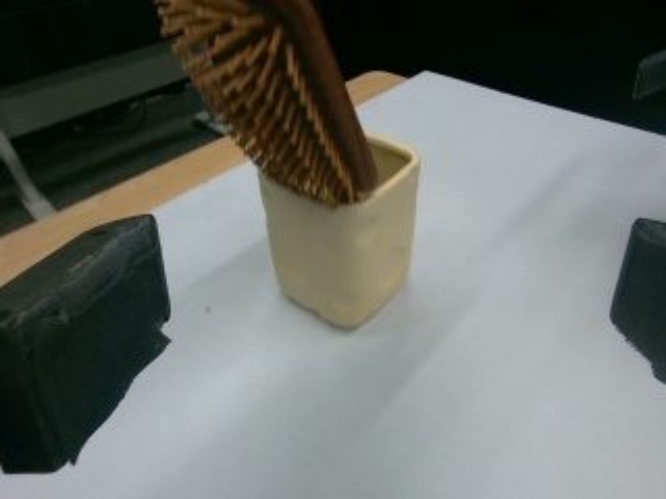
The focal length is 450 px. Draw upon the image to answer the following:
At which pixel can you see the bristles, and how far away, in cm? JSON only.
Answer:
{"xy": [261, 94], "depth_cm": 18.7}

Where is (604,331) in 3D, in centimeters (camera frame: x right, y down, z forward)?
(19.2, 5.8, 30.8)

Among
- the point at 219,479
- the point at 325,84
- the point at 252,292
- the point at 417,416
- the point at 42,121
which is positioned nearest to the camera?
the point at 325,84

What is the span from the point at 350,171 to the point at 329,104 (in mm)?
40

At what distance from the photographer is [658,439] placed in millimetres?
250

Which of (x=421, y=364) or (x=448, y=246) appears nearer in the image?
(x=421, y=364)

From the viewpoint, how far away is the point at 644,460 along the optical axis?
24.2 centimetres

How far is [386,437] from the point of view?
26.2 centimetres

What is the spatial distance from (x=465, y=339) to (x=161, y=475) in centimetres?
20.5

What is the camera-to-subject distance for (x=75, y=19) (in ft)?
5.113

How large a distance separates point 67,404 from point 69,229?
1.451 feet

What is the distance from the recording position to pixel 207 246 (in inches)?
15.72

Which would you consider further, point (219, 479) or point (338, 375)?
point (338, 375)

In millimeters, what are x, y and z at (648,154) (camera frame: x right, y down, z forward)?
(343, -103, 470)

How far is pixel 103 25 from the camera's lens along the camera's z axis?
1.615 meters

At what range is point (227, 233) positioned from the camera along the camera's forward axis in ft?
1.348

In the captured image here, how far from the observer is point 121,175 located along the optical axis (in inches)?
67.40

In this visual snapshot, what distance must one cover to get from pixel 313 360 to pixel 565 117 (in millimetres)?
452
